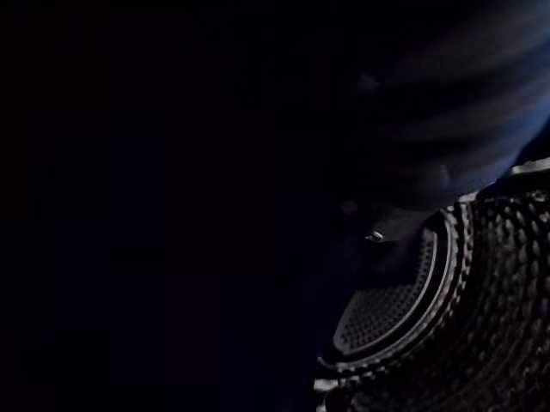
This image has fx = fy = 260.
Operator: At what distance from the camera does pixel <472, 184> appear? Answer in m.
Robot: 0.075 meters
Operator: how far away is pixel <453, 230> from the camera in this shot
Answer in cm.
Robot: 47.8 centimeters
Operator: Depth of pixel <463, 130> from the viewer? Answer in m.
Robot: 0.060 meters
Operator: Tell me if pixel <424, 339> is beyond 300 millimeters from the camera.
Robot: Yes
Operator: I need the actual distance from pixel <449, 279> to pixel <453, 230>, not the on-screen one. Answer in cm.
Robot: 8.8 centimeters
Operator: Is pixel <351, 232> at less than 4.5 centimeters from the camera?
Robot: No
